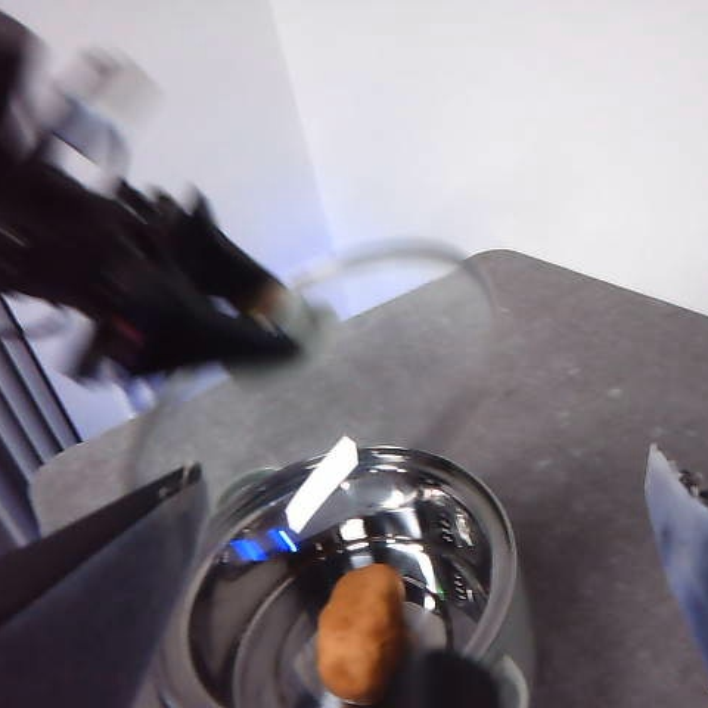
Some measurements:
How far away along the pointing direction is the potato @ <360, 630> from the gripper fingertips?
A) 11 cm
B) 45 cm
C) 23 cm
C)
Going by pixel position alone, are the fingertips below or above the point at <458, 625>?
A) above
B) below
A)
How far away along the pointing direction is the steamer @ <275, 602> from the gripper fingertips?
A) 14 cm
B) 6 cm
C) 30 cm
C)
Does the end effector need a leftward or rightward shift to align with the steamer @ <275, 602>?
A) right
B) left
B)
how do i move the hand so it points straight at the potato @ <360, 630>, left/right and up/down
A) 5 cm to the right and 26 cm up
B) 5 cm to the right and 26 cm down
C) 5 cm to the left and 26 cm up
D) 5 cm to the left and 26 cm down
D)
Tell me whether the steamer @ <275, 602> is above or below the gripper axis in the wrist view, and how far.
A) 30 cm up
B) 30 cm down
B)
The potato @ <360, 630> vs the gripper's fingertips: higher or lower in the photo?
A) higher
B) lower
B)
